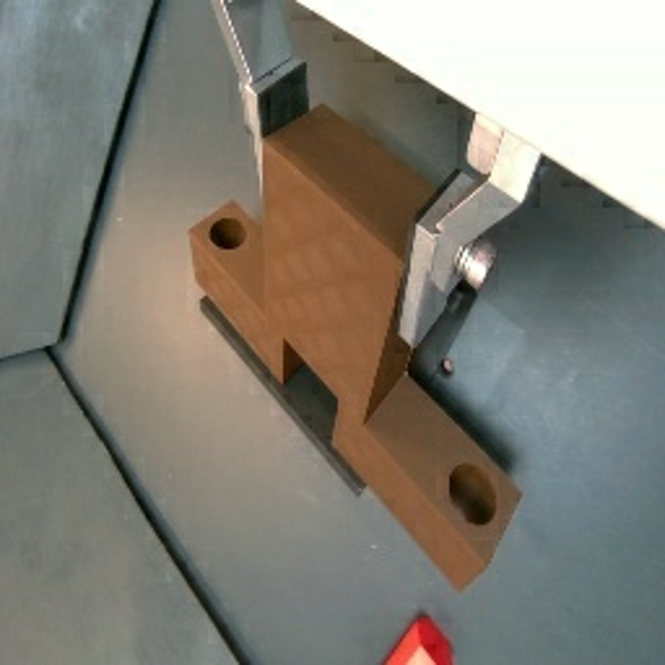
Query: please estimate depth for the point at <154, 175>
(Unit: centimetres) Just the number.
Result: 29.5
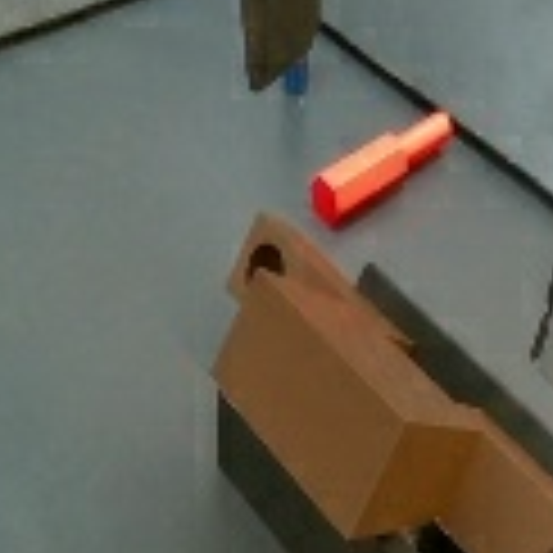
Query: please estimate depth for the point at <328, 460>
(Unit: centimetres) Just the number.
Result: 19.4
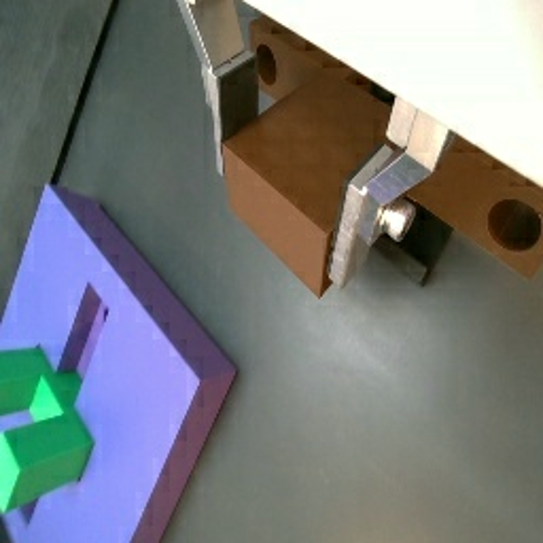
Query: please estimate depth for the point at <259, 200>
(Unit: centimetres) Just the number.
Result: 15.5
